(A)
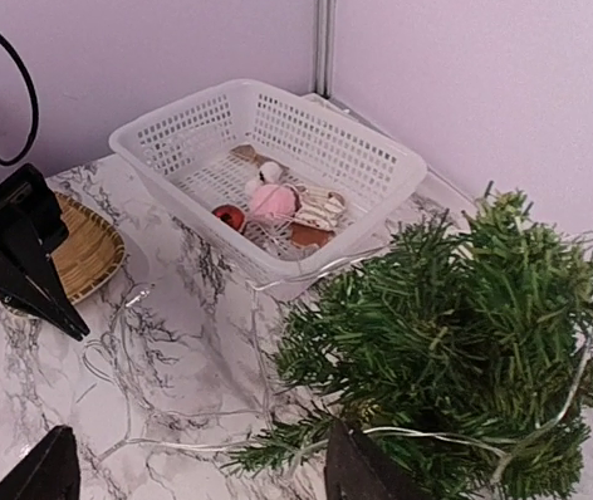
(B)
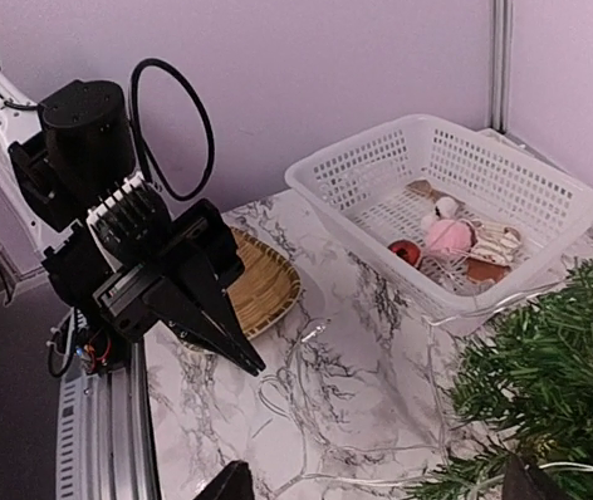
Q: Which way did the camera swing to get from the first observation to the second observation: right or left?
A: left
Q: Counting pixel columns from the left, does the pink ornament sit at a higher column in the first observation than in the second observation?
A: no
